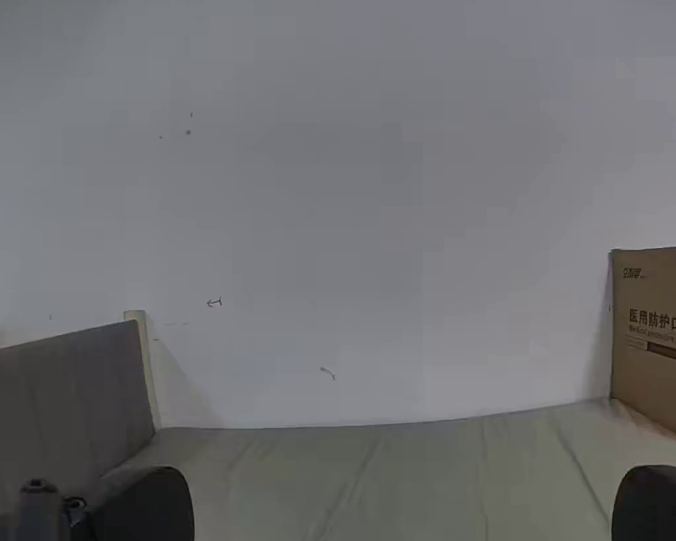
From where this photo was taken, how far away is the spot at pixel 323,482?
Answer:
736 mm
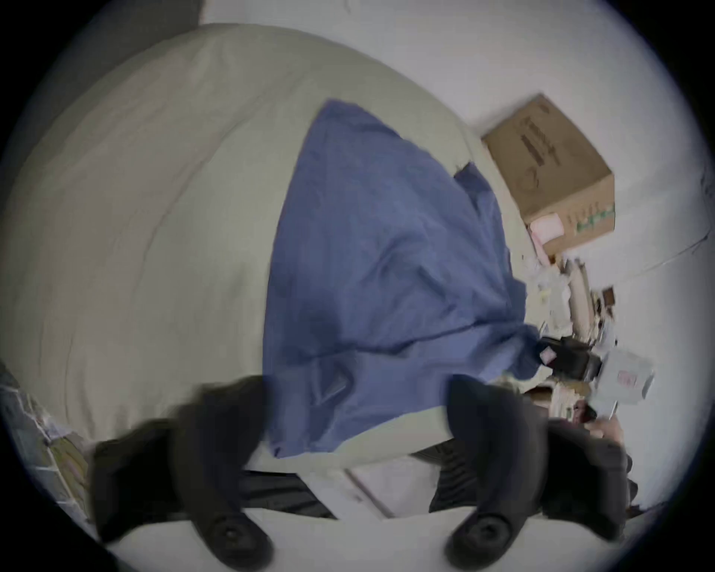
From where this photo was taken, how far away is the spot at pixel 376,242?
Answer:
207 mm
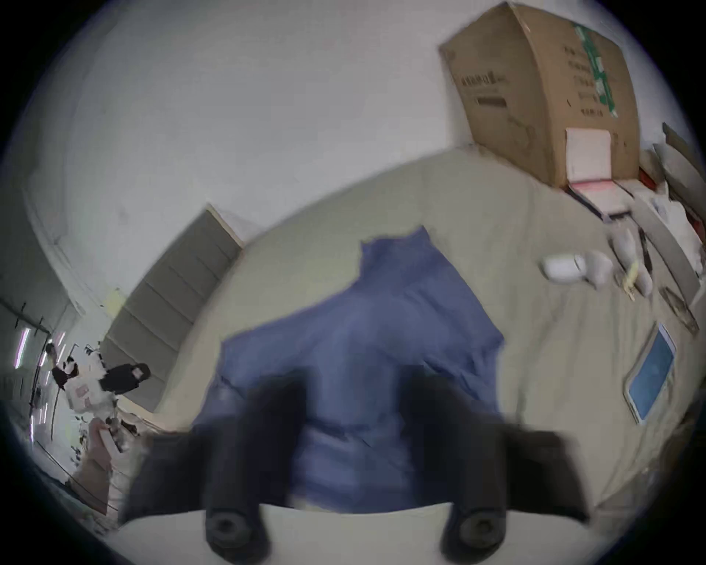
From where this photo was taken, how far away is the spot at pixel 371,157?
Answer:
901 mm
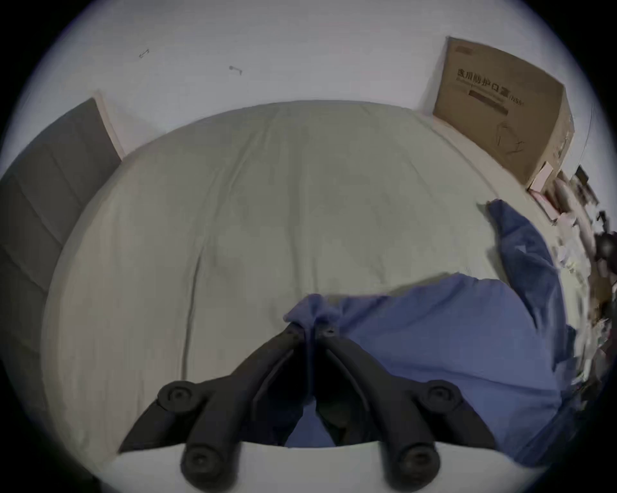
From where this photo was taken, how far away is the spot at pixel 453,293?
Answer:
129 mm
